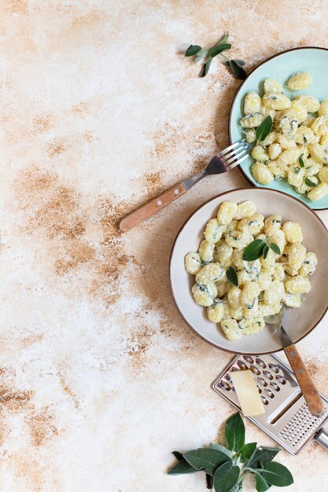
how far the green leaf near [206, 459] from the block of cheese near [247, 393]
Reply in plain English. Somewhere around 9.9cm.
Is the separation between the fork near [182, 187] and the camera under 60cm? no
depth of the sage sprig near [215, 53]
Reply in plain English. I'd say 98.7cm.
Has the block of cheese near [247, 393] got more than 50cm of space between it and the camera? yes
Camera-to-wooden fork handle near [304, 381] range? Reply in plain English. The depth is 94.1cm.
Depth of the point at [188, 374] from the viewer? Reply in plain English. It's 100.6cm away.
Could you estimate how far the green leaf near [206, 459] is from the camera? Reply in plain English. About 96.6cm.
